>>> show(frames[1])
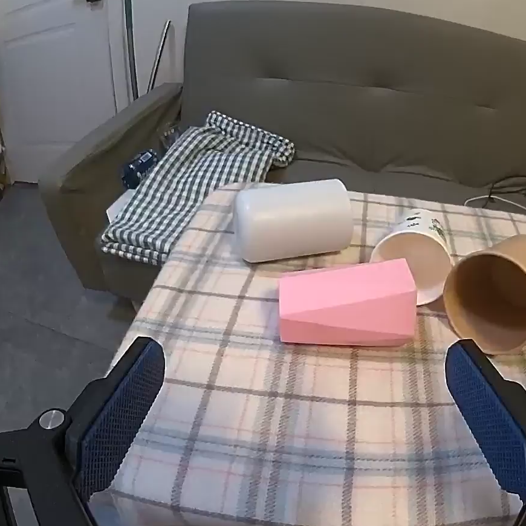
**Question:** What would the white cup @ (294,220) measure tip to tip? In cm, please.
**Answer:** Around 10.9 centimeters long.

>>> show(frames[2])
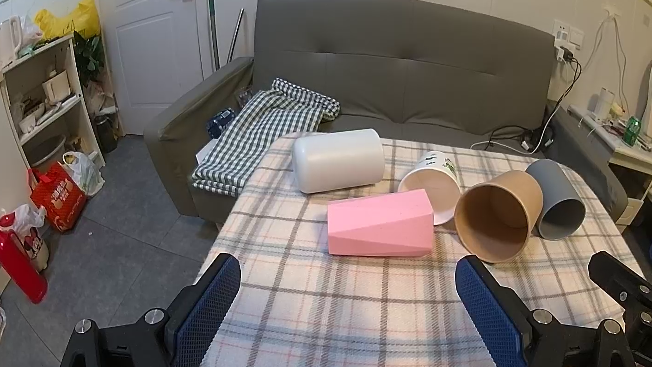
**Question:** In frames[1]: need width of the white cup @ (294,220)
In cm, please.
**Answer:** Close to 6.8 centimeters.

